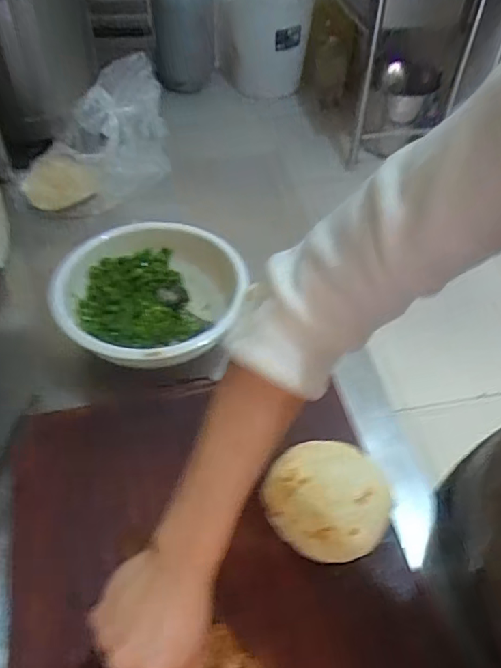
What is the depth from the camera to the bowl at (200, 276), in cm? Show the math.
Edges: (47, 292), (247, 292)
Physical size across the view ~ 26.7 cm
Size in pixels = 247 - 47 = 200 px
Focal length ~ 530 px
Distance = focal length * physical size / size in pixels = 530 * 26.7 / 200 = 70.8 cm
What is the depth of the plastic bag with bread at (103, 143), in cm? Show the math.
Edges: (148, 57), (37, 210)
Physical size across the view ~ 31.6 cm
Size in pixels = sqrt((148 - 37)**2 + (210 - 57)**2) = 189 px
Distance = focal length * physical size / size in pixels = 530 * 31.6 / 189 = 88.6 cm
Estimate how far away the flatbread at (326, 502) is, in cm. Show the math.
Edges: (261, 502), (392, 502)
Physical size across the view ~ 13.7 cm
Size in pixels = 392 - 261 = 131 px
Distance = focal length * physical size / size in pixels = 530 * 13.7 / 131 = 55.4 cm
